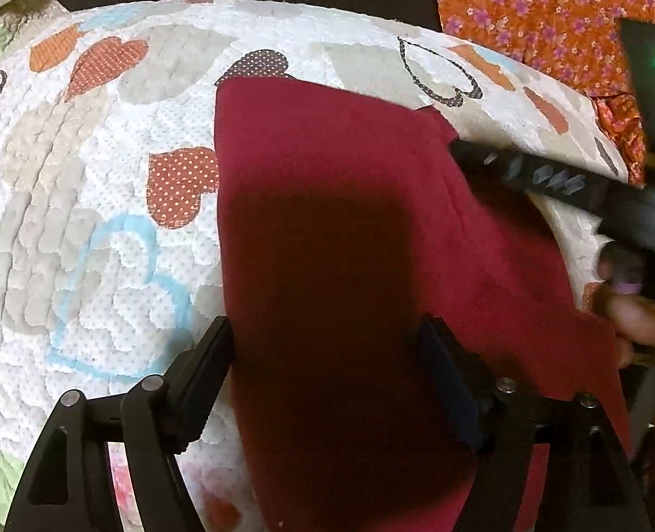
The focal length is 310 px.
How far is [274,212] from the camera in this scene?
0.15m

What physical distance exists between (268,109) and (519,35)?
0.50 meters

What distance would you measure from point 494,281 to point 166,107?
0.26 m

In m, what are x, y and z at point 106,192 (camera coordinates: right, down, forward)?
(-0.143, -0.046, 0.158)

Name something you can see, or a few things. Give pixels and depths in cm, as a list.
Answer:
- dark red cloth (333, 220): 15.2 cm
- heart-print quilt (82, 201): 15.1 cm

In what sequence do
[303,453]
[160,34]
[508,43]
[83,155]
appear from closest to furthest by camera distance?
[303,453]
[83,155]
[160,34]
[508,43]

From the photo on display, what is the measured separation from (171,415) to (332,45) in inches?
13.37

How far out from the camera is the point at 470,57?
0.33m

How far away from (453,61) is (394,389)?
39.2 centimetres

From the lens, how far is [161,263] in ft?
0.50

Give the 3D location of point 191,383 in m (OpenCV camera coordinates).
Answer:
(-0.040, 0.035, 0.079)

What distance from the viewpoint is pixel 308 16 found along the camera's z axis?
11.26 inches

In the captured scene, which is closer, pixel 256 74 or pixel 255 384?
pixel 255 384

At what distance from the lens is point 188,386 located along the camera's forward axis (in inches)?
3.05

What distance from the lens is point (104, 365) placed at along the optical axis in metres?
0.12

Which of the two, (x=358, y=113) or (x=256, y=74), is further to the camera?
(x=256, y=74)

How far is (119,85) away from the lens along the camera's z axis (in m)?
0.19

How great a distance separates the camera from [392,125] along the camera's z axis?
188 millimetres
